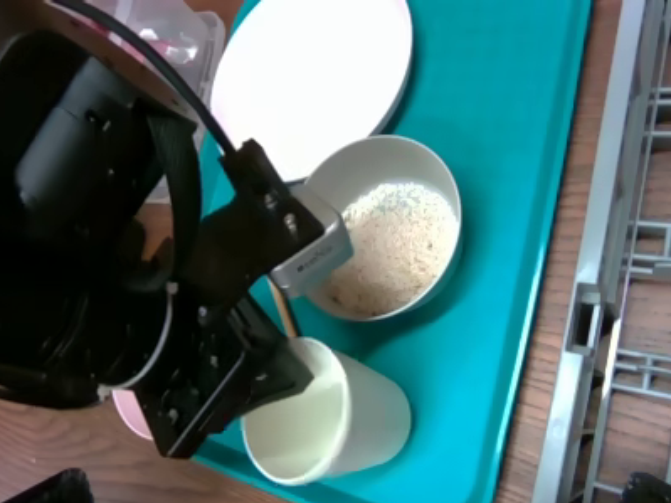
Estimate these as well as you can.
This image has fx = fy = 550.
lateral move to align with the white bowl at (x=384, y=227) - Right 1.9 cm.
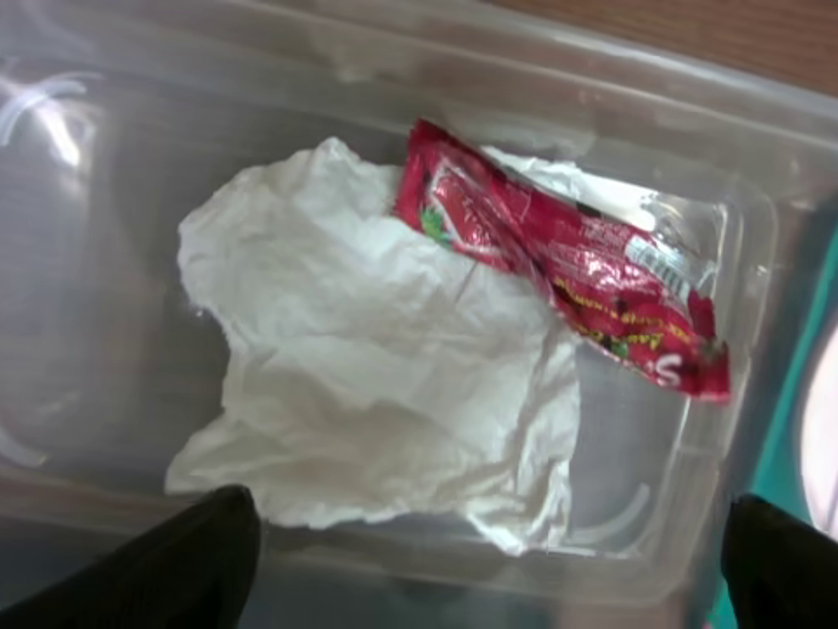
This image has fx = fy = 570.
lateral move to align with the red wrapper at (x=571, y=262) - Right 2.9 cm.
